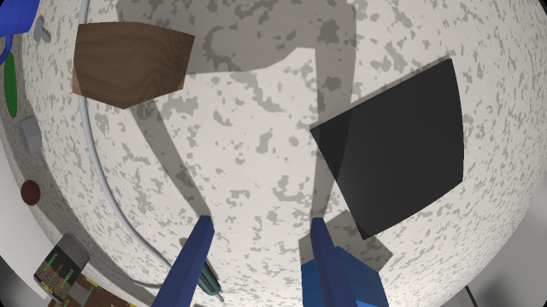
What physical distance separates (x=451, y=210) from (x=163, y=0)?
250 mm

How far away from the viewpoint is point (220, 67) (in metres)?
0.079

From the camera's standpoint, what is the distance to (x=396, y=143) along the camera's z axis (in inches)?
3.47

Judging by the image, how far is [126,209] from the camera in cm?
12.5

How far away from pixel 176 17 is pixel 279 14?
0.049 metres

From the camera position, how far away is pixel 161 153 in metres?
0.100

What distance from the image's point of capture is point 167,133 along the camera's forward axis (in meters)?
0.094

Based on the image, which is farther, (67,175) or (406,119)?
(67,175)

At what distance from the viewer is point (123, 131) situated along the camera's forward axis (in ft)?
0.311

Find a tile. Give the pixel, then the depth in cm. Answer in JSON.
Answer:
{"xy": [397, 148], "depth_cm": 8.9}

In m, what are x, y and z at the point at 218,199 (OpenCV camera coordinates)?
(-0.033, 0.028, 0.111)

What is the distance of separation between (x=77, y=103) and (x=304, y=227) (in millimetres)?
189

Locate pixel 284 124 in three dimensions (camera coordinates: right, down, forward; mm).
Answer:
(5, -14, 90)

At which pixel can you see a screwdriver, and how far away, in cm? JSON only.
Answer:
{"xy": [209, 282], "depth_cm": 13.7}

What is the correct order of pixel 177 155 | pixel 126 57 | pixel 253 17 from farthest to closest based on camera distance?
pixel 177 155 > pixel 253 17 > pixel 126 57

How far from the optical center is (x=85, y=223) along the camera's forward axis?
0.497 feet

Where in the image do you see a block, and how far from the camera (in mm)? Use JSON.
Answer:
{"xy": [357, 278], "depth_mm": 111}

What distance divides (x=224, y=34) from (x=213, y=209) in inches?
3.93

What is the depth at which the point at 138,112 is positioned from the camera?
90 mm

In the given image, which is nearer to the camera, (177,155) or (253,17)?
(253,17)
